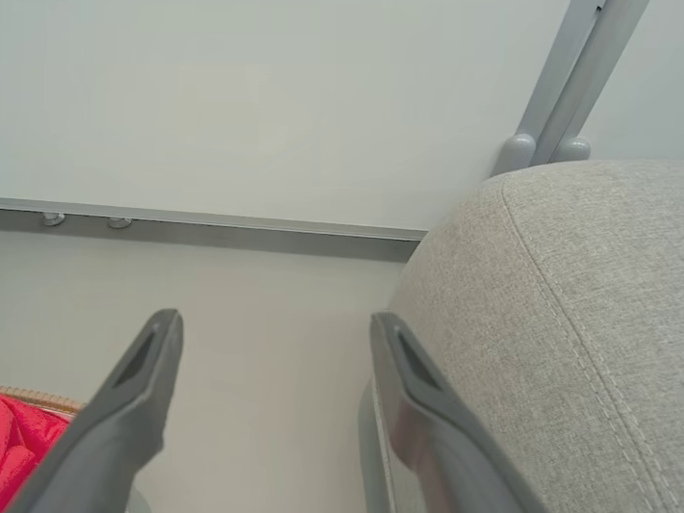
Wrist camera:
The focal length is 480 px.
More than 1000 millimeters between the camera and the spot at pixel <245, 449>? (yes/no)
No.
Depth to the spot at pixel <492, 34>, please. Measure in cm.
It's about 56.1 centimeters away.
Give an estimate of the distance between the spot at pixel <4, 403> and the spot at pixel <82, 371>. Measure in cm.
roughly 20.8 centimeters
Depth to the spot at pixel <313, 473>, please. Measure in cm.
It's roughly 49.8 centimeters from the lens.
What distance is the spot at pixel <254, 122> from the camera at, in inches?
Close to 23.6 inches.
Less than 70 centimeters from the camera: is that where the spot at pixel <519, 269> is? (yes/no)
Yes.
